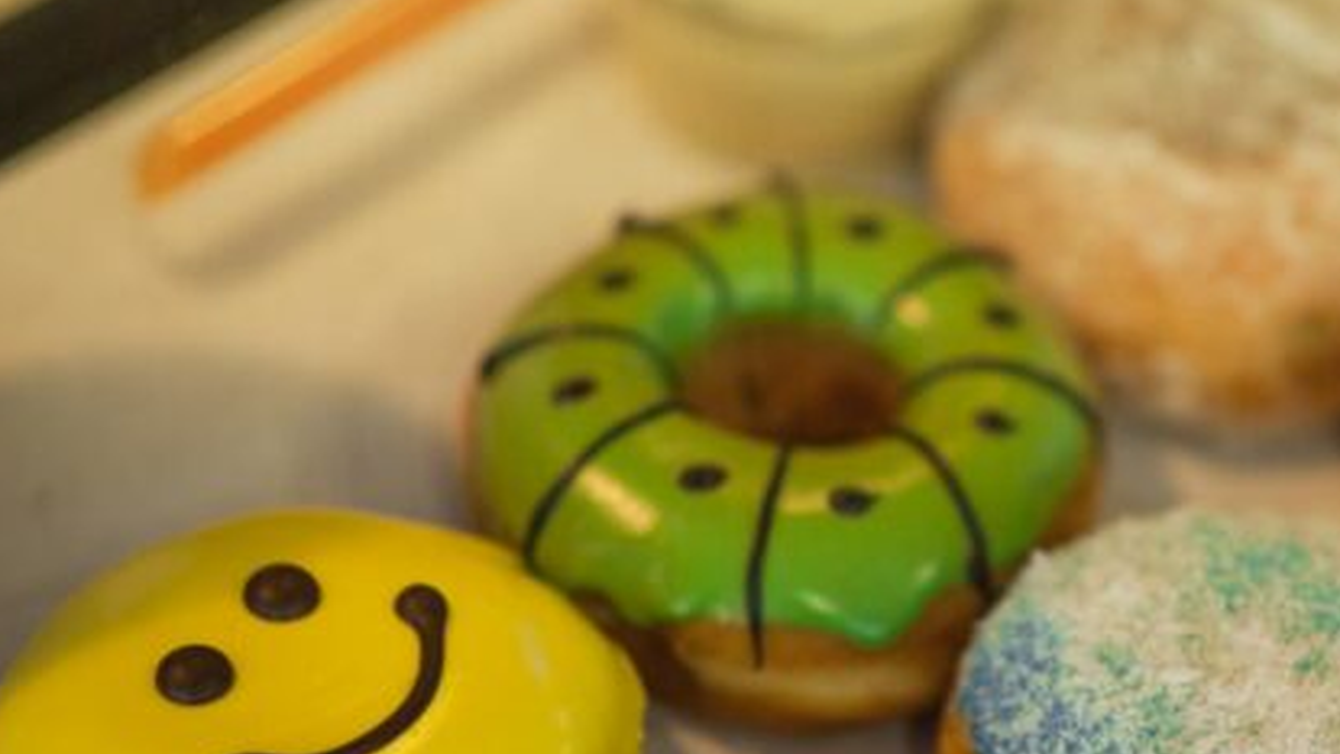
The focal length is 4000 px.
[INFO] the green iced donut seen at column 778, row 428 ↔ the orange straw seen at column 354, row 43 distance: 101 millimetres
[INFO] the green iced donut seen at column 778, row 428 depth (from camera): 589 millimetres
[INFO] the green iced donut seen at column 778, row 428 real width: 86 millimetres
